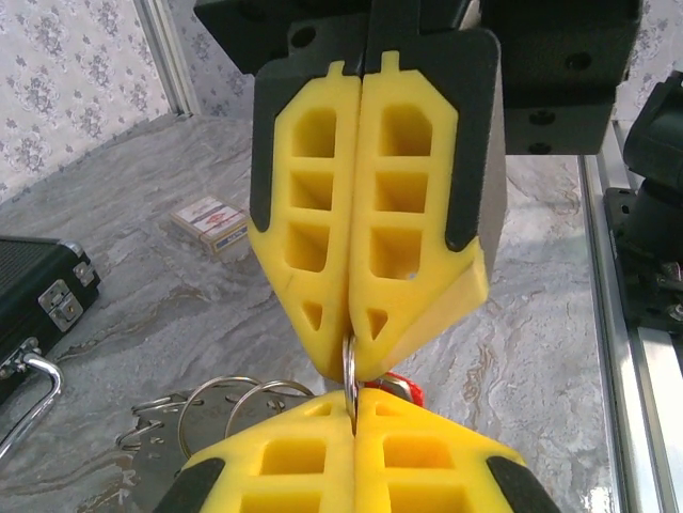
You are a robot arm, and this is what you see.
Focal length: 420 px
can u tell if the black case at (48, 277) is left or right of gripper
left
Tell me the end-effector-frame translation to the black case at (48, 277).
0.248 meters left, then 0.090 meters down, then 0.228 meters forward.
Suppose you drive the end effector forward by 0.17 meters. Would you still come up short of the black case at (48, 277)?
Yes.
